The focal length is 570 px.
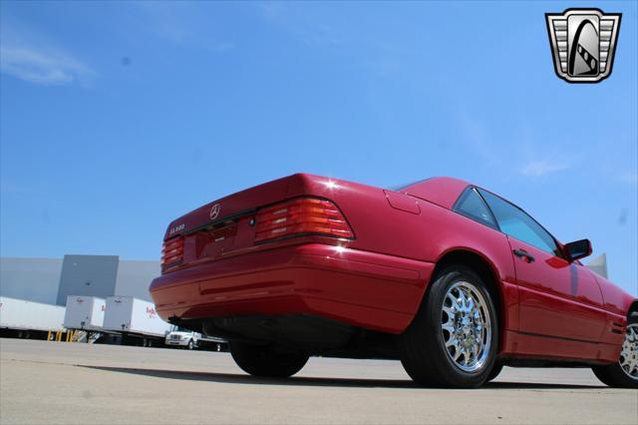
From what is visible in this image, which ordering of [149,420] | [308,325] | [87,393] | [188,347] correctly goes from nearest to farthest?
1. [149,420]
2. [87,393]
3. [308,325]
4. [188,347]

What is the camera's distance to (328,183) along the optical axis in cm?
327

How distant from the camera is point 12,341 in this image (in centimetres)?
1675

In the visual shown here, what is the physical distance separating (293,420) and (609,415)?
135cm

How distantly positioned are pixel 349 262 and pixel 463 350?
42.7 inches

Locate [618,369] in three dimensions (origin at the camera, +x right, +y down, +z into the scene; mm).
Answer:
(2864, 1501, 5480)

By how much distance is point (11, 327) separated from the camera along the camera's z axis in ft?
115

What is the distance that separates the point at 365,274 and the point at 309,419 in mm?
1439

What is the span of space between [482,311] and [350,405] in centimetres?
193

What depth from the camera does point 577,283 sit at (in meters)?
4.76

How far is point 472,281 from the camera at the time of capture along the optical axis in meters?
3.74

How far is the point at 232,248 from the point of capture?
140 inches

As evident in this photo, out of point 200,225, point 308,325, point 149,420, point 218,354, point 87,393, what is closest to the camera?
point 149,420

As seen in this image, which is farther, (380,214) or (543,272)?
(543,272)

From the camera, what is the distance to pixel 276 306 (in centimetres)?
316

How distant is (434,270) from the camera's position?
353 cm

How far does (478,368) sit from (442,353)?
44 centimetres

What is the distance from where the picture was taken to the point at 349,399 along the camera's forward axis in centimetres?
236

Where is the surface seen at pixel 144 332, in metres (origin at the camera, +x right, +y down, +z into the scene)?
(-10.81, 7.43, 35.44)

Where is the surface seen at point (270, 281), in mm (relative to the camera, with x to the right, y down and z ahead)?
(-266, 381, 3150)

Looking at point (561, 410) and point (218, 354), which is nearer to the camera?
point (561, 410)

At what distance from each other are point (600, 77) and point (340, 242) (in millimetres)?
4605

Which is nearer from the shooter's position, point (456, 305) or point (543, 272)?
point (456, 305)
